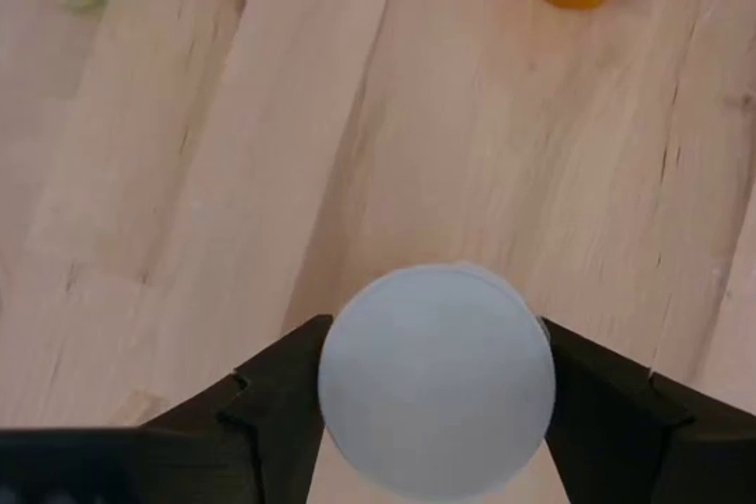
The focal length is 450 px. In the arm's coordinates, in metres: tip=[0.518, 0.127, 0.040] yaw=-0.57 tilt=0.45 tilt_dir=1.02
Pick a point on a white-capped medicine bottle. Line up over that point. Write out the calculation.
White-capped medicine bottle: at (437, 380)
Going straight down, the gripper lands at: (437, 332)
Gap right in the picture: about -0.002 m
Gap up in the picture: about -0.007 m
Picture right, in the arm's axes = (cos(yaw), sin(yaw)) = (cos(-0.57), sin(-0.57)) = (0.842, -0.540)
Picture up, in the arm's axes = (-sin(yaw), cos(yaw)) = (0.540, 0.842)
Move = gap right * picture right + gap up * picture up = -0.002 * (0.842, -0.540) + (-0.007) * (0.540, 0.842) = (-0.005, -0.005) m
Target = tip + move = (0.518, 0.127) + (-0.005, -0.005) = (0.513, 0.122) m
Distance to move = sqrt((-0.005)^2 + (-0.005)^2) = 0.007 m
Lined up already (within 0.02 m)? 0.007 < 0.02, so yes
